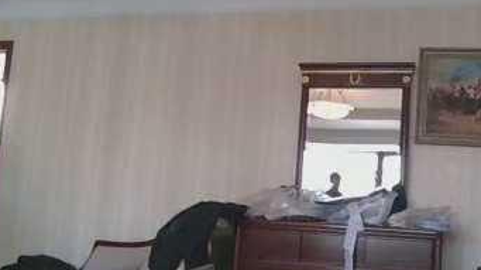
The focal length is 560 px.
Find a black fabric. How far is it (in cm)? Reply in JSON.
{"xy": [38, 266], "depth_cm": 369.8}
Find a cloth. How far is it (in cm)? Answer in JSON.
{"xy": [179, 243], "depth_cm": 286.4}
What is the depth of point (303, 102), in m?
3.598
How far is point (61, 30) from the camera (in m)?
4.172
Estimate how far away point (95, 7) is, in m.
4.127
